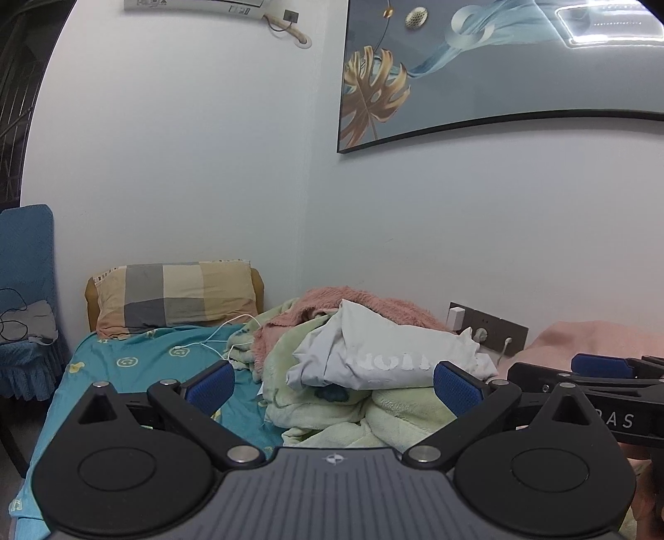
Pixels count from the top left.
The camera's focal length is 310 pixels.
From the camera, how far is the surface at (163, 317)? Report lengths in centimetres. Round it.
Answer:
The surface at (163, 317) sits about 106 centimetres away.
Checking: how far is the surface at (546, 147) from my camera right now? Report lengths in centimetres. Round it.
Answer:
Looks like 58 centimetres.
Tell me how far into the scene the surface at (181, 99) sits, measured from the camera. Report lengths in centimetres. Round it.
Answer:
I'd say 116 centimetres.
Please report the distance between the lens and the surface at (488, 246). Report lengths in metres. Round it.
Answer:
0.76 metres from the camera.
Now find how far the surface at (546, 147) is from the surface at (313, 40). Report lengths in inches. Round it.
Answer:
Somewhere around 60 inches.
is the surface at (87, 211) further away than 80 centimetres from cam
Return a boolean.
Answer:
true
